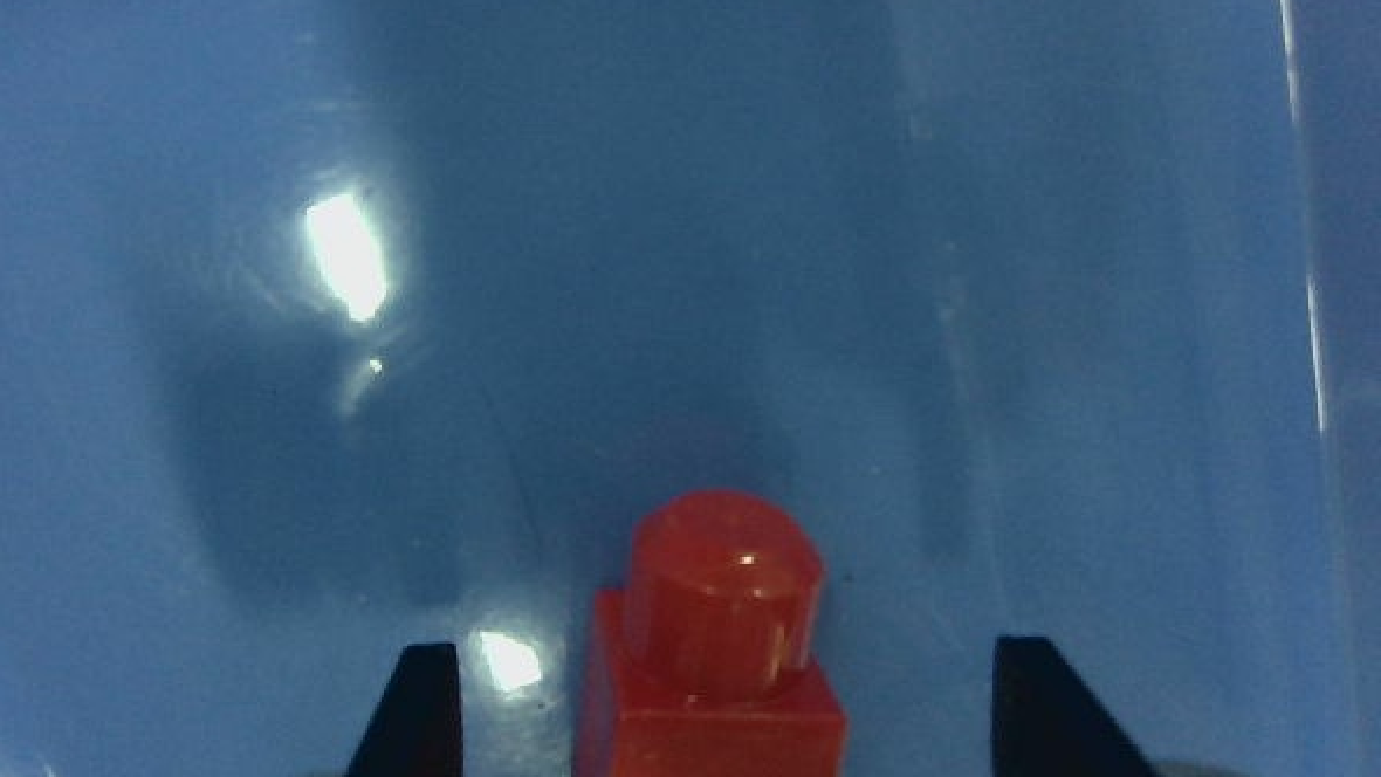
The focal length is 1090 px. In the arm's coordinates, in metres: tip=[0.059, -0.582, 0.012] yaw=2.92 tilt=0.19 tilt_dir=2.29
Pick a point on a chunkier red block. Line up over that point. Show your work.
Chunkier red block: at (712, 722)
Spot straight below the gripper: (722, 683)
Offset right in the image ≈ -0.005 m
Offset up in the image ≈ 0.004 m
Image right, in the arm's axes = (cos(yaw), sin(yaw)) = (cos(2.92), sin(2.92)) = (-0.976, 0.220)
Image up, in the arm's axes = (-sin(yaw), cos(yaw)) = (-0.220, -0.976)
Move = offset right × image right + offset up × image up = -0.005 × (-0.976, 0.220) + 0.004 × (-0.220, -0.976) = (0.004, -0.005) m
Goal = tip + move = (0.059, -0.582) + (0.004, -0.005) = (0.063, -0.587) m
Length of the move = √(0.004² + (-0.005)²) = 0.006 m
Lined up before the move (within 0.02 m)? 0.006 < 0.02, so yes
